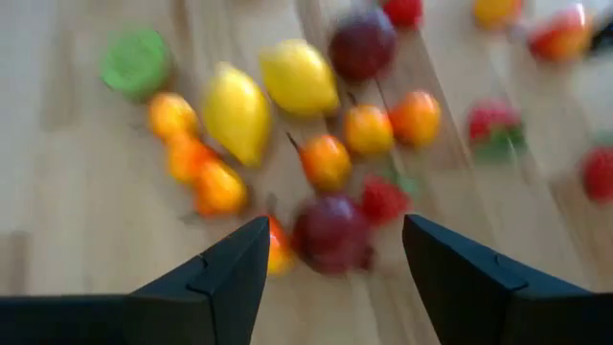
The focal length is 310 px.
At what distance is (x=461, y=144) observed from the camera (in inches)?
8.38

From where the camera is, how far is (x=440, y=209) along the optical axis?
0.203 metres

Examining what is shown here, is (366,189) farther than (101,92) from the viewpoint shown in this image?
No

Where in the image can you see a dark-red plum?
(331, 233)

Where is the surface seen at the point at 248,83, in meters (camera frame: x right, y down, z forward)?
(-0.041, -0.057, 0.198)

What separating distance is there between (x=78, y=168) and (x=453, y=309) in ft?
0.850

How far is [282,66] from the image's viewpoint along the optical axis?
0.646ft

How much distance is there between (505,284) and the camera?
60 millimetres

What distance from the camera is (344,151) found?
194 mm

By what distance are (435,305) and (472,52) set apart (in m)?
0.210

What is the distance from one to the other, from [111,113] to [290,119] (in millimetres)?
139

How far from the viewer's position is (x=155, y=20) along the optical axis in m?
0.256

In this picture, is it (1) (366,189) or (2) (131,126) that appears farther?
(2) (131,126)

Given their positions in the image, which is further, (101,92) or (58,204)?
(101,92)

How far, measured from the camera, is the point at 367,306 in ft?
0.626

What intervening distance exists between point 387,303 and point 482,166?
0.361 feet

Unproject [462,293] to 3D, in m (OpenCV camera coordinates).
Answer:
(0.035, 0.028, 0.073)

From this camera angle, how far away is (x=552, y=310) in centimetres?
4.9
